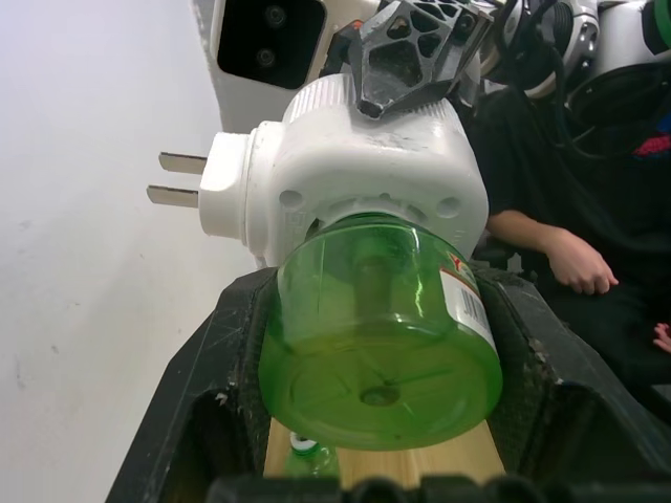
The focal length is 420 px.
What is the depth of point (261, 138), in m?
0.113
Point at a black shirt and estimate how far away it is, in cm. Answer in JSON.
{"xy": [613, 203], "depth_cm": 86.2}
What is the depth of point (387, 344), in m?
0.065
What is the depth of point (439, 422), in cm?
7.9
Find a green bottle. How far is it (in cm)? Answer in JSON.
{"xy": [381, 361], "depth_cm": 6.7}
